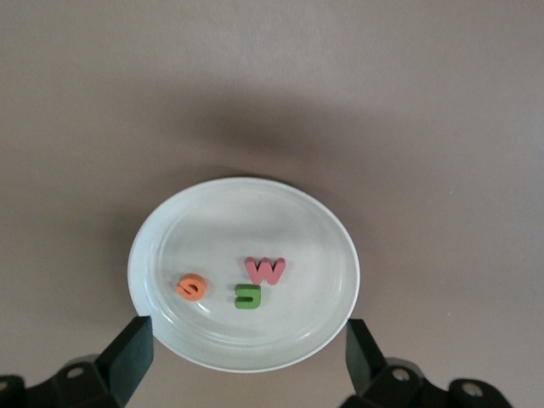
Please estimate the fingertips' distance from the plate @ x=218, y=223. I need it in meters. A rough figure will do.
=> Approximately 0.13 m.
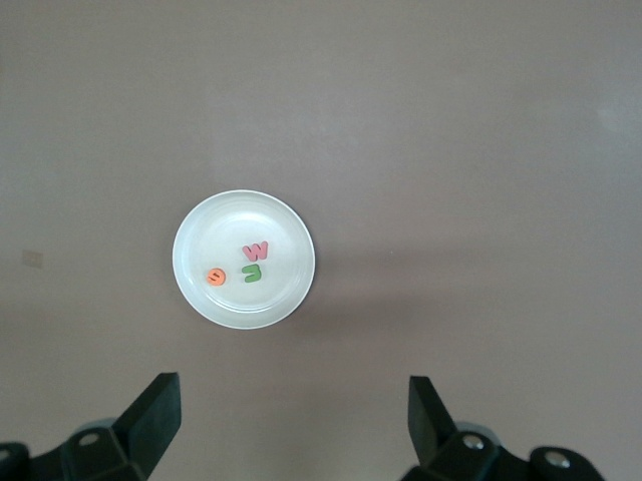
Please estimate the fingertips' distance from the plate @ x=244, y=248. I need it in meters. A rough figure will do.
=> Approximately 0.41 m.
